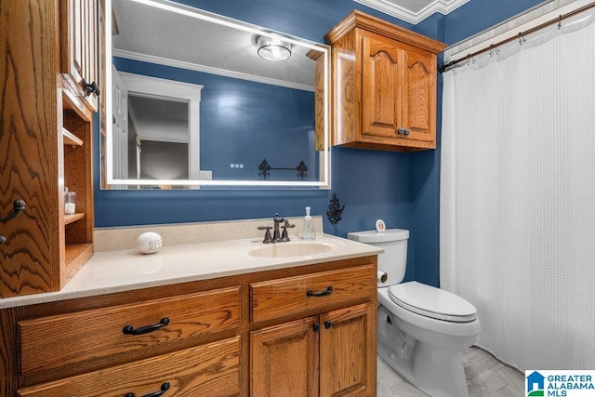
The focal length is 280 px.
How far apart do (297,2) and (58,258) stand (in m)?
1.78

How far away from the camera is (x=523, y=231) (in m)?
1.62

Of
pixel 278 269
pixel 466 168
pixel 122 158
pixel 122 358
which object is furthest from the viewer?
pixel 466 168

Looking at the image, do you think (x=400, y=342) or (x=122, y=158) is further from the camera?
(x=400, y=342)

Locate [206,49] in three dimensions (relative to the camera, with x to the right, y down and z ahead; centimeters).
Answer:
(-48, -78, 149)

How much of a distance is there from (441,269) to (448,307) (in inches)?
24.8

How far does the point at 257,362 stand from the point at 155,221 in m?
0.81

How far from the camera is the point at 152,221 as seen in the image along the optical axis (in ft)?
4.55

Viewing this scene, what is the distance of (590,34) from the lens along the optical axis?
4.44ft

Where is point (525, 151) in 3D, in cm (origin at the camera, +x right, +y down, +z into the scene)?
(129, -27, 160)

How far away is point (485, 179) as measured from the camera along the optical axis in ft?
5.95

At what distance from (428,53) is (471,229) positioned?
3.94 ft

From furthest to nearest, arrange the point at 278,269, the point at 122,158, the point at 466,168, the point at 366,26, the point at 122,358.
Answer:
the point at 466,168 → the point at 366,26 → the point at 122,158 → the point at 278,269 → the point at 122,358

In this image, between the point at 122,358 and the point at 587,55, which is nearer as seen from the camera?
the point at 122,358

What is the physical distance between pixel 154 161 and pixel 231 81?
0.59m

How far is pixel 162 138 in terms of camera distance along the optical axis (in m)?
1.41

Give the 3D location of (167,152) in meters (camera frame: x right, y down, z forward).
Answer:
(-0.64, -0.23, 1.42)

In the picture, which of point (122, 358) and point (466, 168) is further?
point (466, 168)

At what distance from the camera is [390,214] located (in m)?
2.14

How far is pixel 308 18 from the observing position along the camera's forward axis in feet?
5.82

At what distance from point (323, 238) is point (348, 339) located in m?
0.58

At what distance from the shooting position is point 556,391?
137 cm

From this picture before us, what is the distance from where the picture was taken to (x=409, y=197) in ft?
7.39
